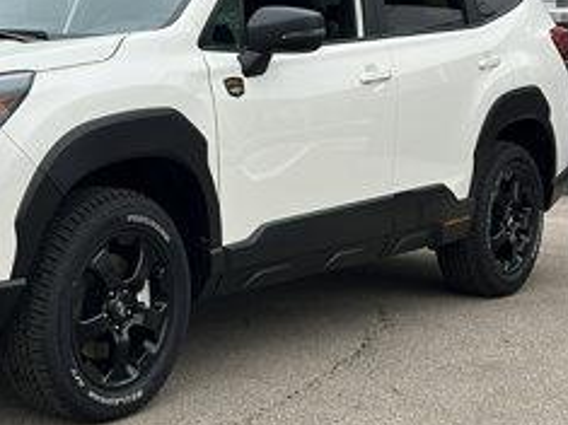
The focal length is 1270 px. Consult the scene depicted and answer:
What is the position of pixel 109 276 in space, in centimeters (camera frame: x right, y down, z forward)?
(-56, 21, 407)

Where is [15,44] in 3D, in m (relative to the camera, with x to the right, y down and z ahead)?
(-0.89, -0.56, 4.11)

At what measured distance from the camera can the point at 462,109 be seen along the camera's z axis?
5757 mm

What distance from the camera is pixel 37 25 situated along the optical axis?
4.54m

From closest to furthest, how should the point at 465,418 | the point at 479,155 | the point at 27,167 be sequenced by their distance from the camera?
the point at 27,167 → the point at 465,418 → the point at 479,155

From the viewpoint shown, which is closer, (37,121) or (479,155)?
(37,121)

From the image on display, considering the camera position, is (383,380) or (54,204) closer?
(54,204)

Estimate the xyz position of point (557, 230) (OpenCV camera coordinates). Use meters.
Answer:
(1.81, 0.11, 8.84)

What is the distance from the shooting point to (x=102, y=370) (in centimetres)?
418

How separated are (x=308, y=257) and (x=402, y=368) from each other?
575mm

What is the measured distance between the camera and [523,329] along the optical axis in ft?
18.8

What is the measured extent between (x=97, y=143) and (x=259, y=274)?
3.34 feet

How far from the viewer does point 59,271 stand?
3.80 metres

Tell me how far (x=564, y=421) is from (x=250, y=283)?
1159 millimetres

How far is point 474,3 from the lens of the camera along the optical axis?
6065 millimetres

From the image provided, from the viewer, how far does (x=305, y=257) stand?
4.87 m

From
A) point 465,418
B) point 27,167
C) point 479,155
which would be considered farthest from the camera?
point 479,155

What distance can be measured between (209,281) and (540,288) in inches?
108

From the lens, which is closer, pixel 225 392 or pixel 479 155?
pixel 225 392

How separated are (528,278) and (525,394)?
7.07 ft

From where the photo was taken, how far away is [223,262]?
176 inches

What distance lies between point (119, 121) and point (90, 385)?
0.84 m

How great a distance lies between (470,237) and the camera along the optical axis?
607cm
